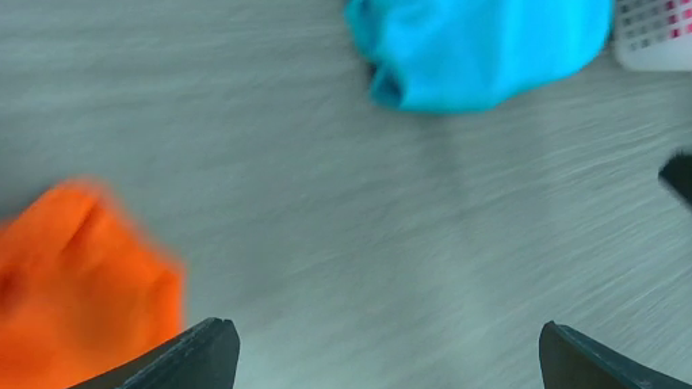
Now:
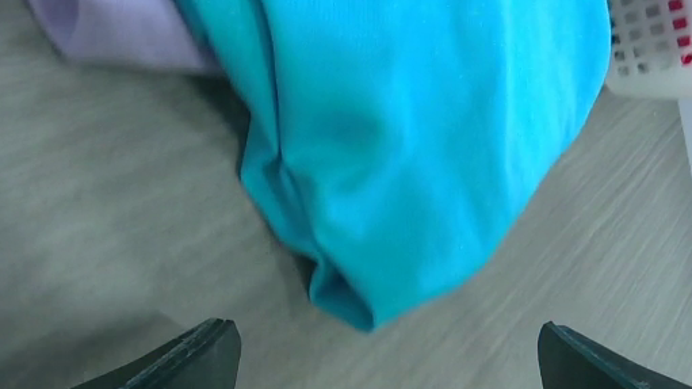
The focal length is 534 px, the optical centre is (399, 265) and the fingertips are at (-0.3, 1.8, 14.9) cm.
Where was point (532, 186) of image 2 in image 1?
[531, 77]
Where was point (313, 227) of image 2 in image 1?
[379, 42]
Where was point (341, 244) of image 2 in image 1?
[394, 56]
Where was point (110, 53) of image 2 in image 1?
out of view
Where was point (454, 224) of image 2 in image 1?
[466, 71]
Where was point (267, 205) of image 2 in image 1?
[356, 28]
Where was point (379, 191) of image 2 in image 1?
[422, 33]
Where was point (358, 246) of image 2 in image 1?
[404, 61]
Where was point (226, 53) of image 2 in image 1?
out of view
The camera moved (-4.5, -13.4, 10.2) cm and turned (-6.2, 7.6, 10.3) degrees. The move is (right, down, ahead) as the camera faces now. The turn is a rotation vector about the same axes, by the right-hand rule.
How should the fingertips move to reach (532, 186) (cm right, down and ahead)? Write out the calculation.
Match in image 1: (531, 77)
Lens distortion: small
With the camera's turn undone = (531, 77) rotated by (6.2, -7.6, -10.3) degrees = (421, -1)
Parallax in y = -1 − 186 = -187 px
Pixels from centre = -1 − 265 = -266 px
Depth = (focal length × move down − pixels from centre × move ahead) ÷ parallax = (534 × (-13.4) − (-266) × 10.2) ÷ (-187) = (-7155.6 − (-2713.2)) ÷ (-187) = -4442.4 ÷ (-187) = 23.8 cm
Right of the camera = (x − centre x) × depth ÷ focal length = (532 − 399) × 23.8 ÷ 534 = 5.9 cm
Down from the camera = (y − centre y) × depth ÷ focal length = (186 − 265) × 23.8 ÷ 534 = -3.5 cm
From the fingertips = (right, down, depth) − fingertips = (5.9, -3.5, 23.8) − (-0.3, 1.8, 14.9) = (6.2, -5.3, 8.9) cm
Between the fingers? no
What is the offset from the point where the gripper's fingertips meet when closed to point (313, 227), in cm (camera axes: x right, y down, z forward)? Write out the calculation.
Match in image 1: (379, 42)
Lens distortion: small
With the camera's turn undone = (379, 42) rotated by (6.2, -7.6, -10.3) degrees = (256, -20)
Parallax in y = -20 − 227 = -247 px
Pixels from centre = -20 − 265 = -285 px
Depth = (focal length × move down − pixels from centre × move ahead) ÷ parallax = (534 × (-13.4) − (-285) × 10.2) ÷ (-247) = (-7155.6 − (-2907)) ÷ (-247) = -4248.6 ÷ (-247) = 17.2 cm
Right of the camera = (x − centre x) × depth ÷ focal length = (313 − 399) × 17.2 ÷ 534 = -2.8 cm
Down from the camera = (y − centre y) × depth ÷ focal length = (227 − 265) × 17.2 ÷ 534 = -1.2 cm
From the fingertips = (right, down, depth) − fingertips = (-2.8, -1.2, 17.2) − (-0.3, 1.8, 14.9) = (-2.5, -3.0, 2.3) cm
Between the fingers? no
